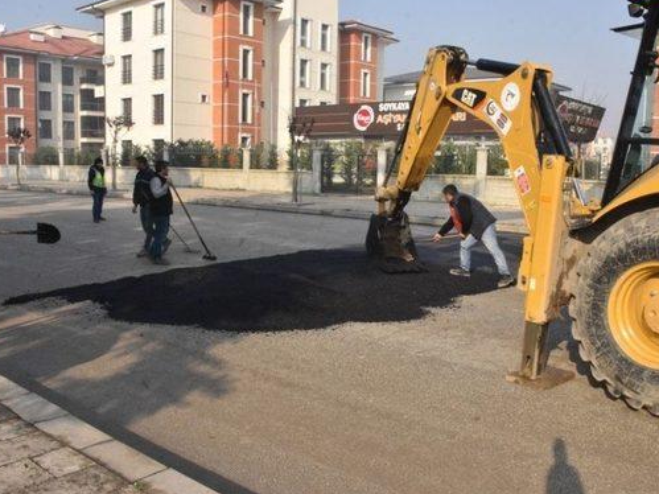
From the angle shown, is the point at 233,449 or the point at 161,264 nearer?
the point at 233,449

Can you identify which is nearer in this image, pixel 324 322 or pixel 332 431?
pixel 332 431

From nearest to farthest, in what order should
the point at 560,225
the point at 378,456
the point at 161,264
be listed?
the point at 378,456
the point at 560,225
the point at 161,264

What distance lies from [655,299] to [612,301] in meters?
0.29

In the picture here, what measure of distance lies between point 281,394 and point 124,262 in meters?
6.79

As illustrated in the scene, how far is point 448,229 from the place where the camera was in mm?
10075

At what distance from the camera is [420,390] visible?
5.32 meters

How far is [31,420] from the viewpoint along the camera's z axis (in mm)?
4491

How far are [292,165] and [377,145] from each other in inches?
180

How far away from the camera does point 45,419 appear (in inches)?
177

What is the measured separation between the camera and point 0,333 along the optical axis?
7.04 meters

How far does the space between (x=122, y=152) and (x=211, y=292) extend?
41.2 m

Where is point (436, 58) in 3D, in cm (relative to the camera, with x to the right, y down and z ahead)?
(125, -219, 809)

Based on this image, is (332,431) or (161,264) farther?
(161,264)

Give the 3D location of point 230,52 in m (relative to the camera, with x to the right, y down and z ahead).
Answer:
(-7.25, -14.27, 51.21)

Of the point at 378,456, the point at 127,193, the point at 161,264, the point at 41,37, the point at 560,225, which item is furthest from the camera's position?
the point at 41,37

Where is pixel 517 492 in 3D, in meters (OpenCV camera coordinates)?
(1.01, 1.32, 3.71)

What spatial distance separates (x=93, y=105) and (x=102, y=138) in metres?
4.11

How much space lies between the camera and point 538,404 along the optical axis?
194 inches

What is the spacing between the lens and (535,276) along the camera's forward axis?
16.9 ft

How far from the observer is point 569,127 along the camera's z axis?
2707 cm

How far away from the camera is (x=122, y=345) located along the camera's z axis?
660cm

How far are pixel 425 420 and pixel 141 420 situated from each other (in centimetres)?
195
